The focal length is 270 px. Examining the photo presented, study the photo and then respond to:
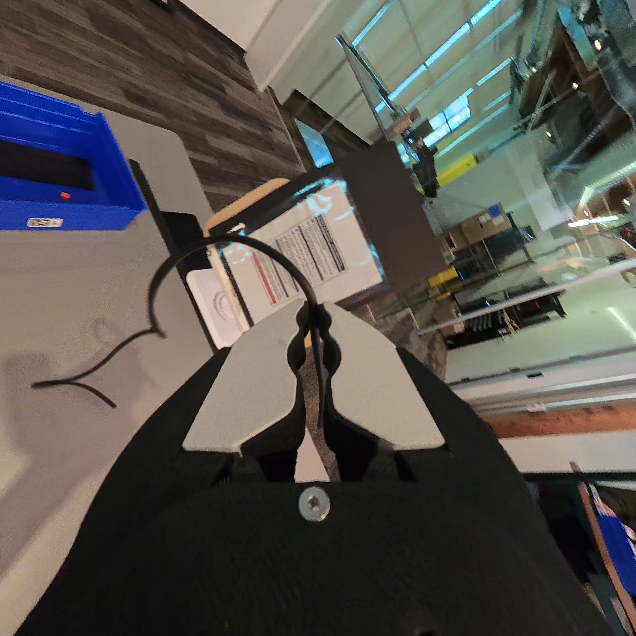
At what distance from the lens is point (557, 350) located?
3467 millimetres

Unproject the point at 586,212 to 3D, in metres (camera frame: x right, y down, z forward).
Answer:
(4.192, -1.652, 4.166)

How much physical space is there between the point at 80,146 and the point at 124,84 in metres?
1.606

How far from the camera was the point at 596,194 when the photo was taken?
4.157 m

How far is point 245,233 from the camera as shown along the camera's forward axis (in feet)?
1.839

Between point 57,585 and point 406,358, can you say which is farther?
point 406,358

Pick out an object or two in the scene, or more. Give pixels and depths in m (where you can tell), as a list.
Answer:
- blue bin (58,172): 0.526 m
- cord (241,239)
- table (69,292): 0.479 m

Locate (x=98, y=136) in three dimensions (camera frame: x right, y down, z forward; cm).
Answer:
(-44.9, -37.0, 54.5)

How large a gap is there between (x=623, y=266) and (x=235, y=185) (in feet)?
12.645

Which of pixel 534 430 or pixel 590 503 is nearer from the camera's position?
pixel 590 503

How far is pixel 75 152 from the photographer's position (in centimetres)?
56.2

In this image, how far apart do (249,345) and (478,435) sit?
7.4 centimetres

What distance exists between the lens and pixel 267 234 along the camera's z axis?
54.9 cm

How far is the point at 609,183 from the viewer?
3.776m

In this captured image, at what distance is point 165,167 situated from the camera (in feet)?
2.373

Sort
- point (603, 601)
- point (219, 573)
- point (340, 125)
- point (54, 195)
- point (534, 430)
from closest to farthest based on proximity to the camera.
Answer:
point (219, 573), point (54, 195), point (603, 601), point (534, 430), point (340, 125)

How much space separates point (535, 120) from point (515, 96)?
1.025 metres

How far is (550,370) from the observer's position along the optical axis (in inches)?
129.01
